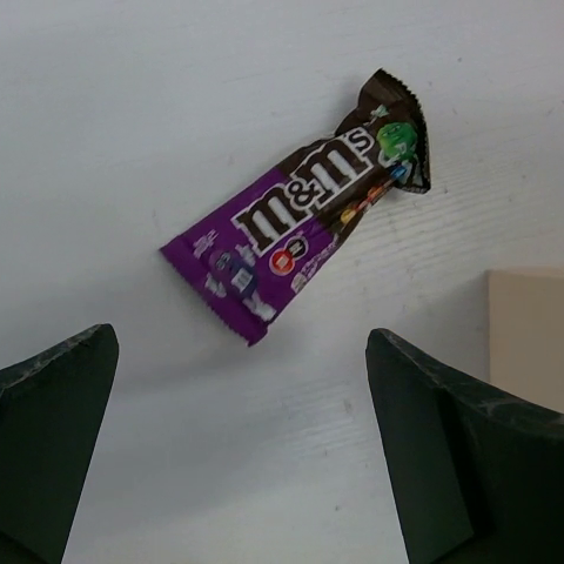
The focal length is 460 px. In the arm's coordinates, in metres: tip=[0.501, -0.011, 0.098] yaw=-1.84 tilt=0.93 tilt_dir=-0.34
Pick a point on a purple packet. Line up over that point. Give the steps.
Purple packet: pixel (255, 252)
Spot straight below the gripper: (232, 328)
Offset right in the image ≈ 0.010 m
Offset up in the image ≈ 0.035 m
Image right, in the arm's axes = (cos(yaw), sin(yaw)) = (cos(-1.84), sin(-1.84)) = (-0.266, -0.964)
Image up, in the arm's axes = (-sin(yaw), cos(yaw)) = (0.964, -0.266)
Move = offset right · image right + offset up · image up = 0.010 · (-0.266, -0.964) + 0.035 · (0.964, -0.266) = (0.031, -0.019) m
Target = tip + move = (0.501, -0.011) + (0.031, -0.019) = (0.532, -0.030) m
Distance to move = √(0.031² + (-0.019)²) = 0.036 m
Lined up before the move (within 0.02 m)? 0.036 ≥ 0.02, so no
